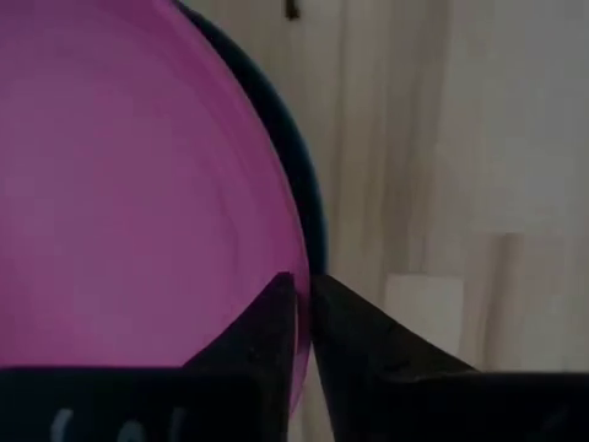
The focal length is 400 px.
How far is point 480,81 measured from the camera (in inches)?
7.65

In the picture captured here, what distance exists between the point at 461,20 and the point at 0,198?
215 mm

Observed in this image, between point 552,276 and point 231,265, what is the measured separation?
17.0 cm

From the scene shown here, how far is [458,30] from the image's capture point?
191 mm

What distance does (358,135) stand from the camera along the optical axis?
0.678 feet

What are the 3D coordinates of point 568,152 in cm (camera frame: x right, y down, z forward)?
(13.0, -3.2, 19.5)

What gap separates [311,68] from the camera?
20.3 centimetres

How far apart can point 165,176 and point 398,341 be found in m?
0.09

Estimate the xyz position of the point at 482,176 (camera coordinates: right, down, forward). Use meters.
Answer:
(0.093, -0.022, 0.202)

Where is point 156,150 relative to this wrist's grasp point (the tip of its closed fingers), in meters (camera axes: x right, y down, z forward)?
(-0.049, -0.043, 0.018)

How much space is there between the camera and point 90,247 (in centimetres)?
14.5

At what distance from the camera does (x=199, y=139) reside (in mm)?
122

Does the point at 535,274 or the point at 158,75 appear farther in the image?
the point at 535,274

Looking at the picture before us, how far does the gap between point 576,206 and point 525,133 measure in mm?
44

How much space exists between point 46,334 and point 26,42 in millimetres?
112

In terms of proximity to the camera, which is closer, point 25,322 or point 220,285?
point 220,285

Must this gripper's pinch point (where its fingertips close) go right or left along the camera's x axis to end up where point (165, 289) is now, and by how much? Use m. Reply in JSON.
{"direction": "left", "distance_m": 0.051}

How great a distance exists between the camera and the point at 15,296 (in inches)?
6.19

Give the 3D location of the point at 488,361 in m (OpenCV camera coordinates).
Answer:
(0.106, 0.077, 0.220)

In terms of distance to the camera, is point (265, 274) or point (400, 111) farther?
point (400, 111)

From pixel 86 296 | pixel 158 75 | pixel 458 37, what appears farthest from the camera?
pixel 458 37

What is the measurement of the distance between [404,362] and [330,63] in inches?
6.81

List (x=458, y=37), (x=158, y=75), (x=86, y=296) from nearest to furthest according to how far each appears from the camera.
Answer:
(x=158, y=75), (x=86, y=296), (x=458, y=37)

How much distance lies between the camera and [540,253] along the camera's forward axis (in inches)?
8.10

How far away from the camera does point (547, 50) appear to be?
0.19 meters

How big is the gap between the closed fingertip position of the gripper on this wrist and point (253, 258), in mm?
25

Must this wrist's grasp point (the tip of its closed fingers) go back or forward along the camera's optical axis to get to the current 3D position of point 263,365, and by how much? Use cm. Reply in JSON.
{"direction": "back", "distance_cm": 5.0}
